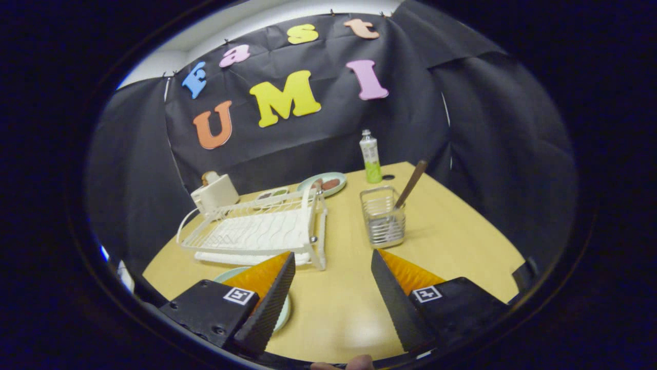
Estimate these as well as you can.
From this vantage point, how far off is the surface at x=284, y=153?
(a) 152.0 centimeters
(b) 85.5 centimeters
(b)
How far from the camera would you say the surface at x=444, y=182 is?
(a) 62.6 centimeters
(b) 87.8 centimeters
(b)
Is the distance from the camera to the surface at x=374, y=100 smaller than the distance from the camera to the surface at x=349, y=205?
(a) No
(b) Yes
(a)
How far into the scene is the surface at x=429, y=145, counting from the camera?
(a) 209.9 centimeters
(b) 79.9 centimeters
(c) 129.5 centimeters
(b)
distance the surface at x=444, y=182 and the surface at x=264, y=275
(a) 216.9 centimeters
(b) 27.9 centimeters
(c) 109.5 centimeters
(d) 55.3 centimeters
(c)
